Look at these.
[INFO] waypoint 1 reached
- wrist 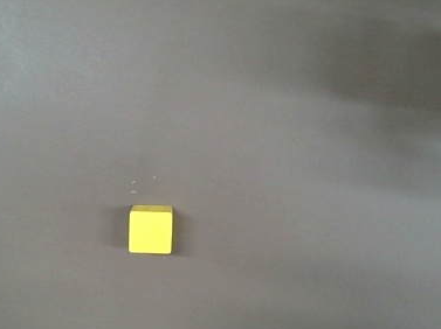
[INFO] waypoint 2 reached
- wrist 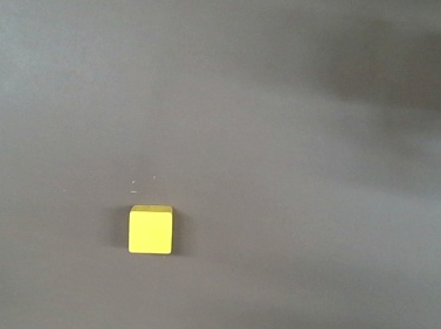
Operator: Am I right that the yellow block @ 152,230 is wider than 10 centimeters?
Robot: no
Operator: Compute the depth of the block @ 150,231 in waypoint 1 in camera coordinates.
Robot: 52.6 centimeters
